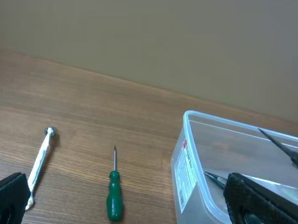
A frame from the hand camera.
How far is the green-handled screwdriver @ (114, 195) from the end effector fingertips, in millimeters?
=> The straight-line distance between the gripper tips and the green-handled screwdriver @ (114, 195) is 188 millimeters.
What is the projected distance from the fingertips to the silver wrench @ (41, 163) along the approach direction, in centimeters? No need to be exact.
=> Projected onto the approach axis, the distance from the fingertips to the silver wrench @ (41, 163) comes to 16 centimeters.
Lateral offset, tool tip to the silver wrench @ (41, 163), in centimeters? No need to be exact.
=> The horizontal offset in the image from the tool tip to the silver wrench @ (41, 163) is 12 centimeters to the left.
